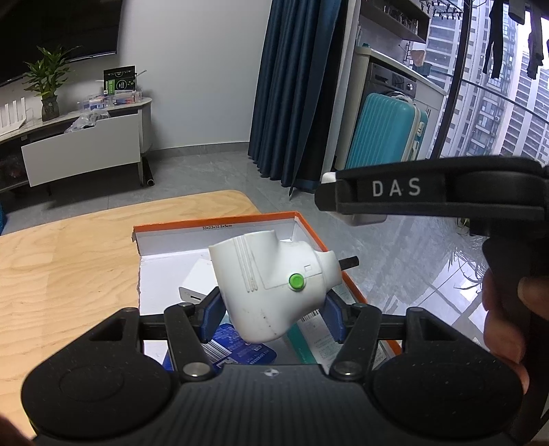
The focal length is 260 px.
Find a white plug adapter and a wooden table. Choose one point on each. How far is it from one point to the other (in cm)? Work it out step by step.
White plug adapter: pixel (271, 285), depth ≈ 12.2 cm
Wooden table: pixel (69, 261), depth ≈ 25.5 cm
Difference across the image ≈ 26.3 cm
Depth difference = 25.5 − 12.2 = 13.3 cm
Straight-line distance = √(difference across the image² + depth difference²) = √(26.3² + 13.3²) = 29.5 cm
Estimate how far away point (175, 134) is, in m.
1.380
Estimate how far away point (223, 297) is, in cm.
12.8
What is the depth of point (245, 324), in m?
0.121
